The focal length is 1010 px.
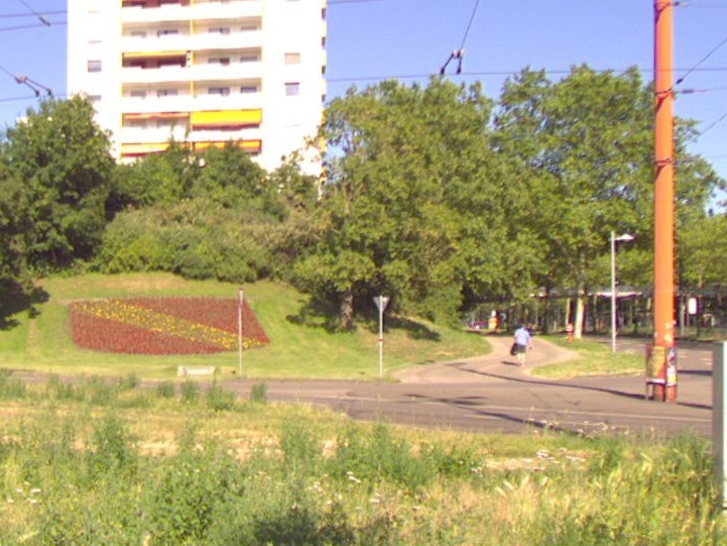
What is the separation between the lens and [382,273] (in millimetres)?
46509

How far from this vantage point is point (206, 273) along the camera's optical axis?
2076 inches

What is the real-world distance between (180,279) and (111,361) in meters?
13.5

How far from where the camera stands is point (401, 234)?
4729cm

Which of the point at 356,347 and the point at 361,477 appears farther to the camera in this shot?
the point at 356,347

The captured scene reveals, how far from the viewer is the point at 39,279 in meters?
51.7

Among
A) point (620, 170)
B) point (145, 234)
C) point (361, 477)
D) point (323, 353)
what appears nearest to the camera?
point (361, 477)

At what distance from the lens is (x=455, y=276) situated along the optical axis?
47.9 meters

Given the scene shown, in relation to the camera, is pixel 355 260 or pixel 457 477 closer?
pixel 457 477

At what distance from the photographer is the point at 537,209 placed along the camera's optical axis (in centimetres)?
7549

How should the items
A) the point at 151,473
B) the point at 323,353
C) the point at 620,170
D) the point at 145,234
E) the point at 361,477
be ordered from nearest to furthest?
the point at 361,477 < the point at 151,473 < the point at 323,353 < the point at 145,234 < the point at 620,170

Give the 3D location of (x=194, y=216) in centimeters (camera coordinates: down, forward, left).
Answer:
(-313, 5602, 943)

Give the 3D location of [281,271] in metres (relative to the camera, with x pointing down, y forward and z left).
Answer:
(-0.05, 54.31, 4.39)

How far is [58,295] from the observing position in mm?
50161

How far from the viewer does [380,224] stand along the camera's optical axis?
45.7m

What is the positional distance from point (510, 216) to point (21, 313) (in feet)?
128

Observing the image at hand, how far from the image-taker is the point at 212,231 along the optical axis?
54053 mm

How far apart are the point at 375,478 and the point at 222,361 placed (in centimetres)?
3223

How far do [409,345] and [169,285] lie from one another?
41.5 feet

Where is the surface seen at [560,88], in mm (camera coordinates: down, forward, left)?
(-13036, 79388, -13771)

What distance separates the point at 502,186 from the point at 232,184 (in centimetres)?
2038

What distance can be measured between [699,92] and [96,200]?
1318 inches

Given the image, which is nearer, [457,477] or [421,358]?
[457,477]
